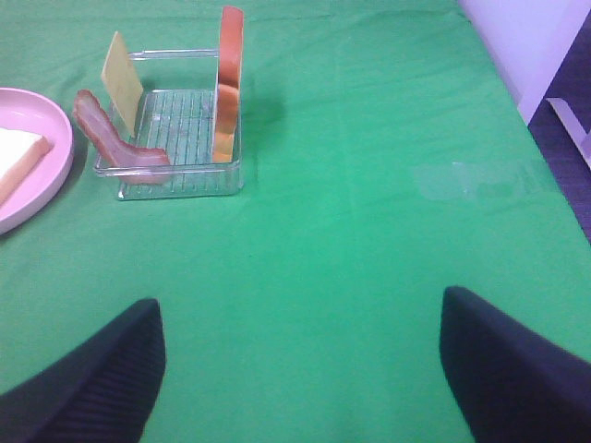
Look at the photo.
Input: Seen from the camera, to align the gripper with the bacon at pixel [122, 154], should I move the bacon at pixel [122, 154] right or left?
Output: right
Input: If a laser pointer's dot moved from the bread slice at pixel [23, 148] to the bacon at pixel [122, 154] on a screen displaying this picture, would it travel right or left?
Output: right
